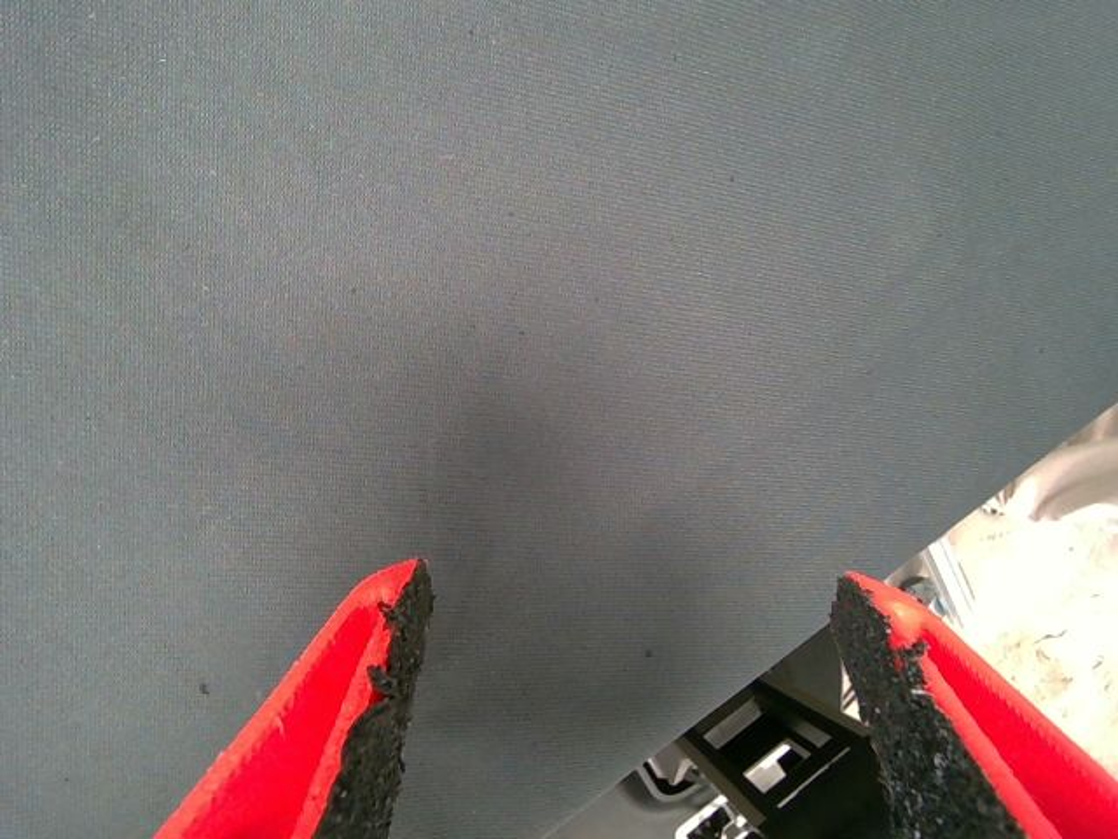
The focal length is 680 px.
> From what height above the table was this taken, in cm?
It's 15.8 cm up.
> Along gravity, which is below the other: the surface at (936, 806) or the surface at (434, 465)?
It's the surface at (434, 465).
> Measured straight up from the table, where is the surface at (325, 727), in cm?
It's 8.8 cm up.
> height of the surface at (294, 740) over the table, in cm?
Its height is 9.0 cm.
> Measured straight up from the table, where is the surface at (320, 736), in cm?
Its height is 8.8 cm.
